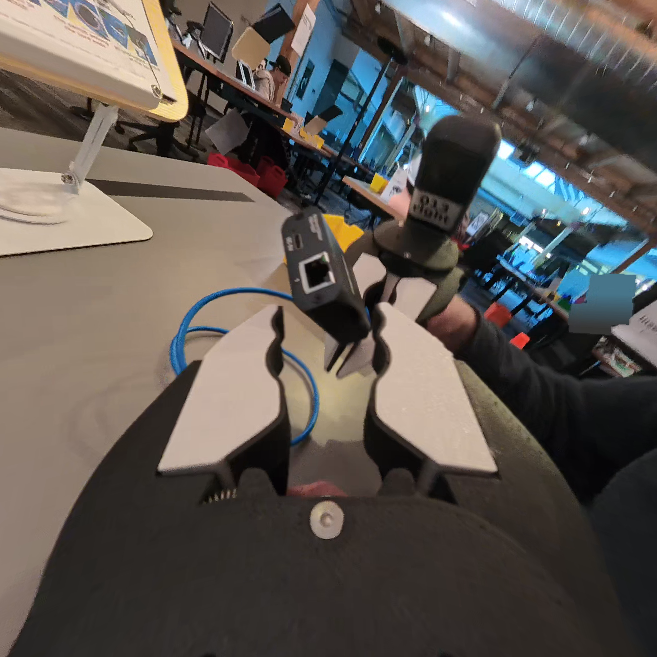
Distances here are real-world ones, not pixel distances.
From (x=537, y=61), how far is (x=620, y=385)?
4.560 m

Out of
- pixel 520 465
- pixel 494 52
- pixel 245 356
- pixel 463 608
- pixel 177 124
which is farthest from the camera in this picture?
pixel 494 52

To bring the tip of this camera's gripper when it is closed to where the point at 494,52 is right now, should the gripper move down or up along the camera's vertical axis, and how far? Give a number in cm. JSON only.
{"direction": "up", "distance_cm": 323.0}

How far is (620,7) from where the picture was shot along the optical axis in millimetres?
2507

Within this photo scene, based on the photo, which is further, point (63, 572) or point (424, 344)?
point (424, 344)

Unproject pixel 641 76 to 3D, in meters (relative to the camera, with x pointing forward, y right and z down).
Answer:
(2.536, 2.875, -2.321)

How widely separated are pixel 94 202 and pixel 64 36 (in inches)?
7.62

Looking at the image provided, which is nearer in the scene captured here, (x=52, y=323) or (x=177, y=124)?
(x=52, y=323)

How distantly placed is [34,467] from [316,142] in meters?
4.293

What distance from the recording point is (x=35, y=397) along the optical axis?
20.1cm

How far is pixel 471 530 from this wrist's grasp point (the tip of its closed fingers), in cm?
10.8

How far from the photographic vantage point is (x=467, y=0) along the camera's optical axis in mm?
3045

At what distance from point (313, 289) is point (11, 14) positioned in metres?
0.360

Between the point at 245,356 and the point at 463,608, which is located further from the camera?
the point at 245,356

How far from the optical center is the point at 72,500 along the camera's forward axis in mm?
172

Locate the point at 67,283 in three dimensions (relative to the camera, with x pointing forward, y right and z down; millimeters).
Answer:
(283, -268, -46)

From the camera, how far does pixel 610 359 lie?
2357mm

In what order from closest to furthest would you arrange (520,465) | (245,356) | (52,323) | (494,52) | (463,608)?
(463,608) → (520,465) → (245,356) → (52,323) → (494,52)

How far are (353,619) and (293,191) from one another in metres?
4.714

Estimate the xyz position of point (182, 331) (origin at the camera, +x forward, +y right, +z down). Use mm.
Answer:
(267, -141, 3)

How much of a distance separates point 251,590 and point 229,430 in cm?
3.4

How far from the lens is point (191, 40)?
187.1cm

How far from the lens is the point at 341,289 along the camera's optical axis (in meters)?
0.112

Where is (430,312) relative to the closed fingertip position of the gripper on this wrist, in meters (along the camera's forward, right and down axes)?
(0.049, 0.071, -0.001)

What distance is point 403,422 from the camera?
7.1cm

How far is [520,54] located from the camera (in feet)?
10.319

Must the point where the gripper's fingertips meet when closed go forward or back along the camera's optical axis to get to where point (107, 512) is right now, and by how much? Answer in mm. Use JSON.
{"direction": "back", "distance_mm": 89}
